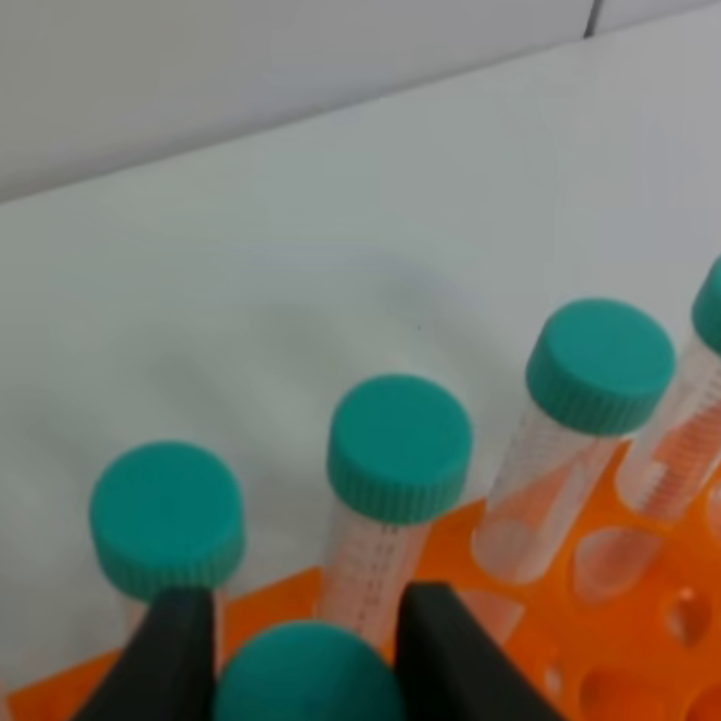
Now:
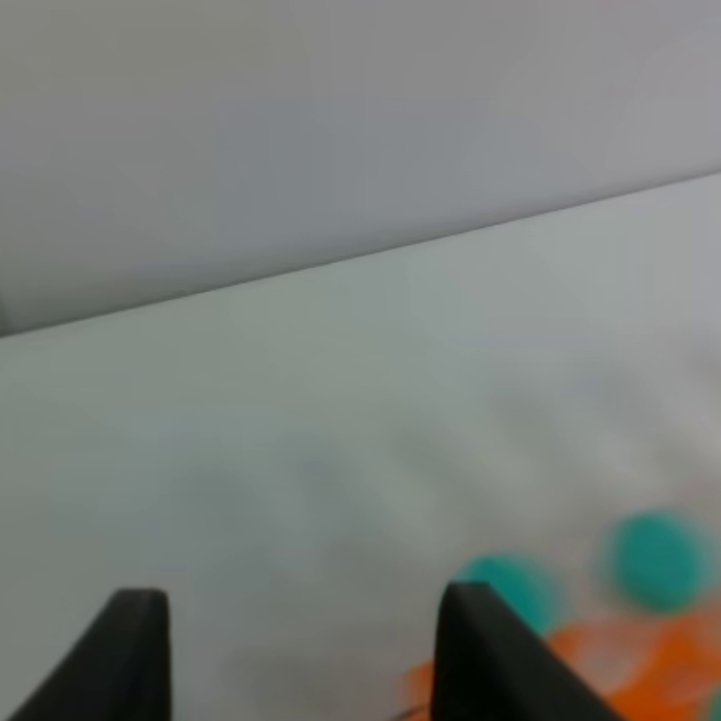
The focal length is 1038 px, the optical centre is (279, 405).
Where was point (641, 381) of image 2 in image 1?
[329, 321]
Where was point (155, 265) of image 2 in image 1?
out of view
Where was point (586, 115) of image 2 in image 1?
[241, 14]
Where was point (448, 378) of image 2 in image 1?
[93, 338]
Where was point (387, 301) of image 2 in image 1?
[19, 253]
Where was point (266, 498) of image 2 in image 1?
out of view
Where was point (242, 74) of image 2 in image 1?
out of view
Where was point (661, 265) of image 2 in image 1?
[354, 190]
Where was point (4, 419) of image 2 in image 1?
out of view
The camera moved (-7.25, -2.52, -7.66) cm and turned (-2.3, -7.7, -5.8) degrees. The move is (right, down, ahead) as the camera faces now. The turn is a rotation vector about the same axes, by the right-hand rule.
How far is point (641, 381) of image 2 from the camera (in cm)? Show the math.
Same point in image 1: (329, 321)
Lens distortion: small
Corrected for the turn = (329, 321) rotated by (2.3, 7.7, 5.8) degrees = (481, 290)
Shift in x = 481 - 641 = -160 px
Pixels from centre = 481 - 279 = 202 px
Depth = (focal length * move right - pixels from centre * move ahead) / shift = (1038 * (-7.25) - 202 * (-7.66)) / (-160) = (-7525.5 - (-1547.32)) / (-160) = -5978.18 / (-160) = 37.4 cm
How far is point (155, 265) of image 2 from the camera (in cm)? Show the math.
Same point in image 1: out of view, so can't triangulate
Depth: about 39.6 cm
